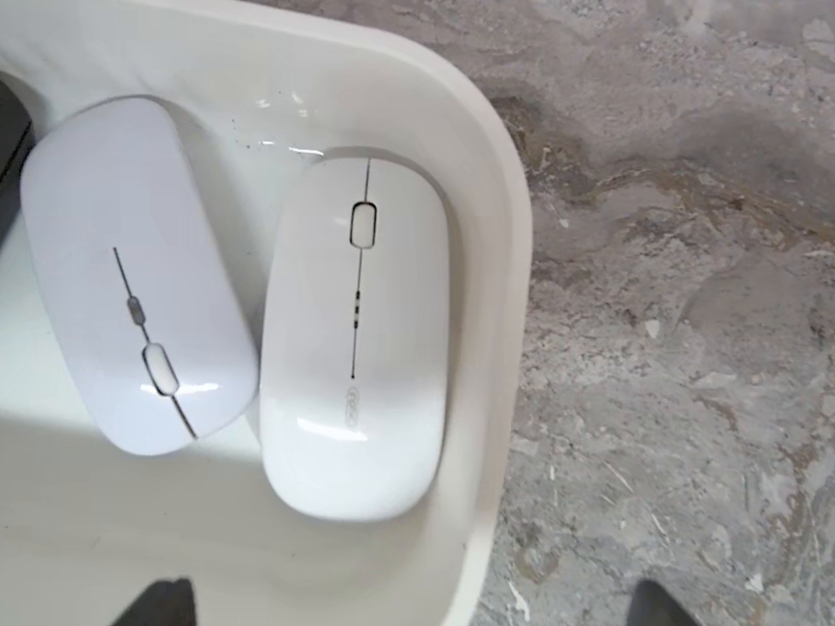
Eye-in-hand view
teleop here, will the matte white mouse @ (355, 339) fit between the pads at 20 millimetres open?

no

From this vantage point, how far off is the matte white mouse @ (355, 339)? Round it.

19 centimetres

